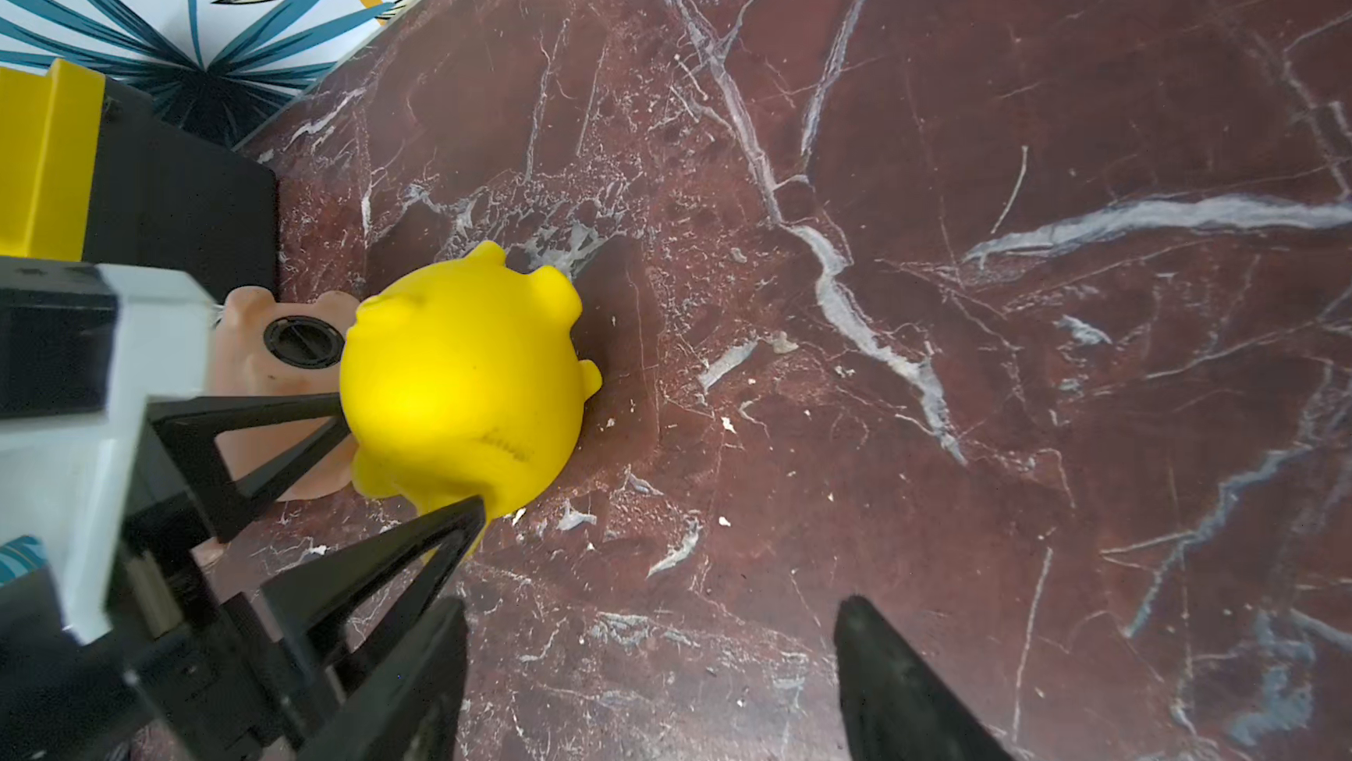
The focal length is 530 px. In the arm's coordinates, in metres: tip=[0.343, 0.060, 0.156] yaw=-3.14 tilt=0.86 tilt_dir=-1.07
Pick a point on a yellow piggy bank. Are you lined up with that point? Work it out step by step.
Yellow piggy bank: pixel (469, 384)
Where the gripper would land if it went straight down: (820, 542)
Error right in the picture ≈ -0.108 m
Error up in the picture ≈ 0.056 m
Picture right, in the arm's axes = (cos(yaw), sin(yaw)) = (cos(-3.14), sin(-3.14)) = (-1.000, -0.002)
Picture up, in the arm's axes = (-sin(yaw), cos(yaw)) = (0.002, -1.000)
Move = error right × picture right + error up × picture up = -0.108 × (-1.000, -0.002) + 0.056 × (0.002, -1.000) = (0.108, -0.056) m
Goal = tip + move = (0.343, 0.060) + (0.108, -0.056) = (0.451, 0.004) m
Length of the move = √(0.108² + (-0.056)²) = 0.122 m
Lined up (within 0.02 m)? 0.122 ≥ 0.02, so no
